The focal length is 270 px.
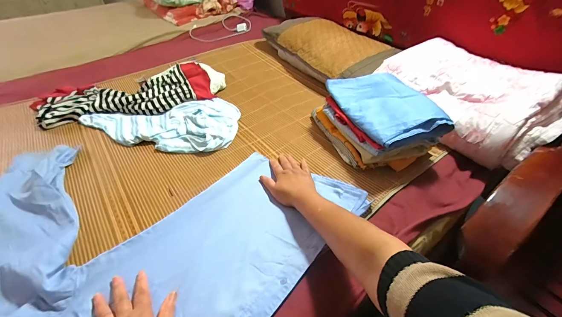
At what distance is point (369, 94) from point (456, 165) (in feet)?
0.91

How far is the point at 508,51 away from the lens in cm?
78.0

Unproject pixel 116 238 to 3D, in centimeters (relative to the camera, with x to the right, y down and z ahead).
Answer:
(-31.0, 15.0, 51.4)

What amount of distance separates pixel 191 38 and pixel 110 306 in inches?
47.04

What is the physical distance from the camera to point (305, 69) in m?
1.02

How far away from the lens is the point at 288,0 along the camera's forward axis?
1412 mm

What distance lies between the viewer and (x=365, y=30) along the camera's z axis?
114.1 cm

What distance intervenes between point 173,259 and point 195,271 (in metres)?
0.05

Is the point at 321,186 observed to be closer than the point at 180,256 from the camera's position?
No

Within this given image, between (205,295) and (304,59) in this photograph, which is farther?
(304,59)

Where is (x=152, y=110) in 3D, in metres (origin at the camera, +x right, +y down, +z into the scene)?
(-0.389, -0.147, 0.829)

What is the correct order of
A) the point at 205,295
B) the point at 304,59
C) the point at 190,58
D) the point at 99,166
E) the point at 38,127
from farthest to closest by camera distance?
the point at 190,58 → the point at 304,59 → the point at 38,127 → the point at 99,166 → the point at 205,295

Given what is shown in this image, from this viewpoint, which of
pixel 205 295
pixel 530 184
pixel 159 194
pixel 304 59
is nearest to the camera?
pixel 205 295

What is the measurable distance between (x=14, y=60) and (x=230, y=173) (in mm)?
1222

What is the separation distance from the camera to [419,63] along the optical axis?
2.615 ft

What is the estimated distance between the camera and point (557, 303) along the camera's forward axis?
55.2 centimetres

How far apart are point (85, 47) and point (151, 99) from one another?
0.78 metres

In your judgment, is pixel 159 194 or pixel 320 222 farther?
pixel 159 194

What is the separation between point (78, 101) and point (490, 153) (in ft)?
3.69

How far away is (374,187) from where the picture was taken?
606mm

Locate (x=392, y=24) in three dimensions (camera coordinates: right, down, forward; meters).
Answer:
(0.430, -0.514, 1.050)

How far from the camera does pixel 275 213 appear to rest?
56.7cm

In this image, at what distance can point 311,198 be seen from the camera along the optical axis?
0.52 metres
